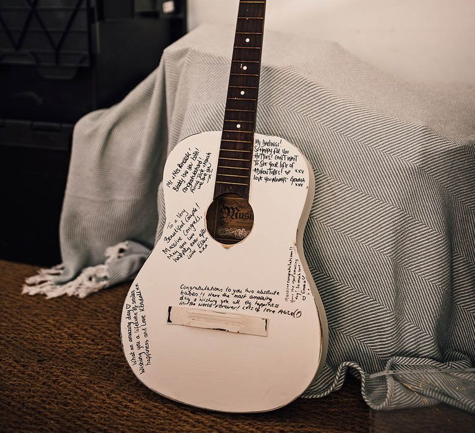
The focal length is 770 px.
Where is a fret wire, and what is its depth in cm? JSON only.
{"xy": [235, 150], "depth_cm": 132.8}
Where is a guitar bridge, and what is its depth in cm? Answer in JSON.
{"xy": [218, 321], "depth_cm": 128.2}
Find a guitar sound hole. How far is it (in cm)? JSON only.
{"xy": [229, 219], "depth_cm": 133.3}
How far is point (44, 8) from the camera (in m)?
1.650
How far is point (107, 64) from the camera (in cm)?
169.6
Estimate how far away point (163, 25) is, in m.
1.874
